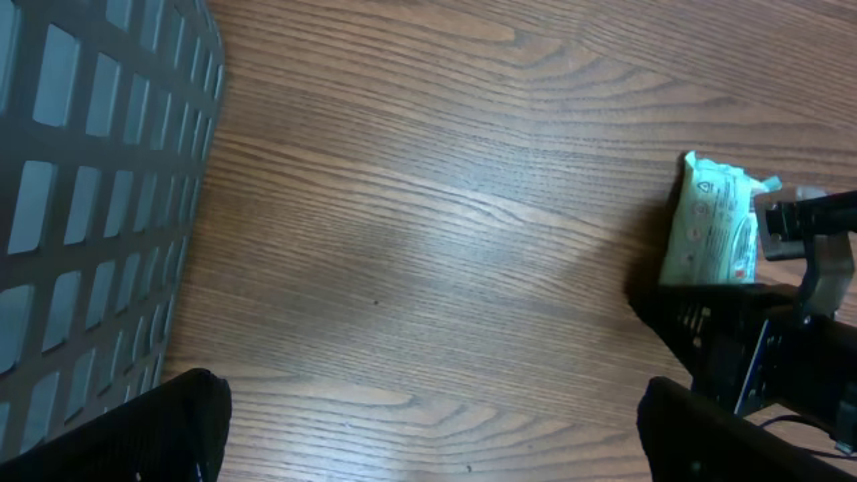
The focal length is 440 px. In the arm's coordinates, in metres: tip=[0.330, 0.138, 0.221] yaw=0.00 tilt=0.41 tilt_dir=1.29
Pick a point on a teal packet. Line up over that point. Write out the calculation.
Teal packet: at (713, 249)
Going straight down, the gripper lands at: (392, 267)
Error right in the picture: about 0.242 m
Error up in the picture: about 0.016 m
Picture right, in the arm's axes = (cos(yaw), sin(yaw)) = (cos(0.00), sin(0.00)) = (1.000, 0.000)
Picture up, in the arm's axes = (-sin(yaw), cos(yaw)) = (0.000, 1.000)
Move = error right * picture right + error up * picture up = 0.242 * (1.000, 0.000) + 0.016 * (0.000, 1.000) = (0.242, 0.016) m
New position = tip + move = (0.330, 0.138) + (0.242, 0.016) = (0.572, 0.154) m
Distance to move = sqrt(0.242^2 + 0.016^2) = 0.243 m
Lined up already (within 0.02 m)? 0.243 >= 0.02, so no
